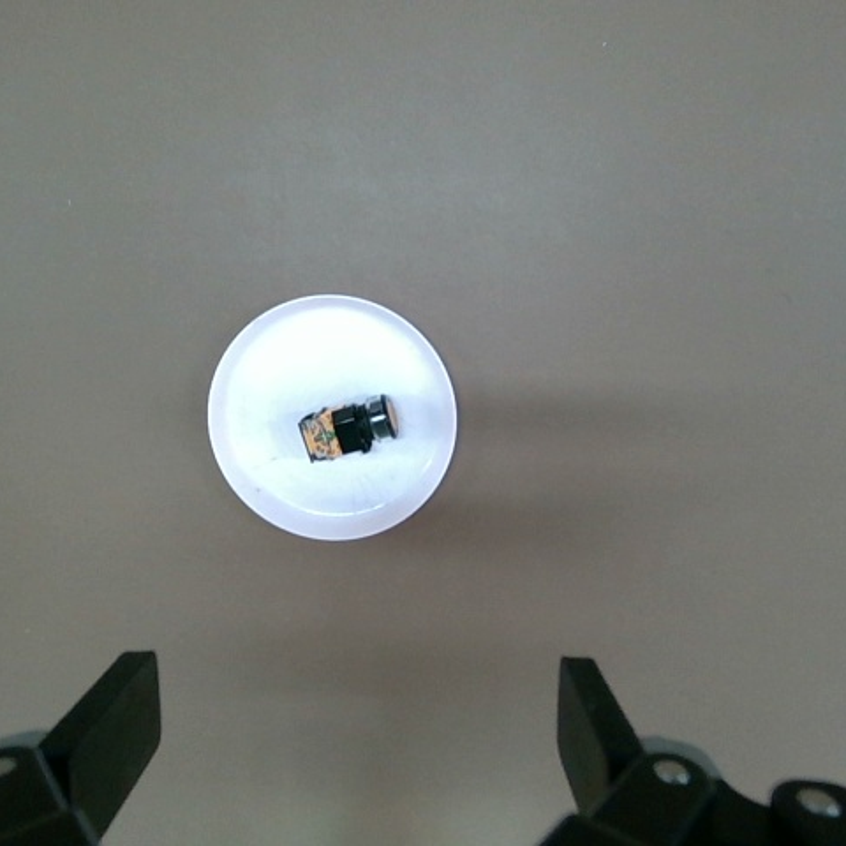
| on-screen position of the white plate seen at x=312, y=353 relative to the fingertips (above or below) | above |
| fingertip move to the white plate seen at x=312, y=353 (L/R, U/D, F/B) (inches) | left by 2.3 / up by 2.9 / forward by 14.1 |
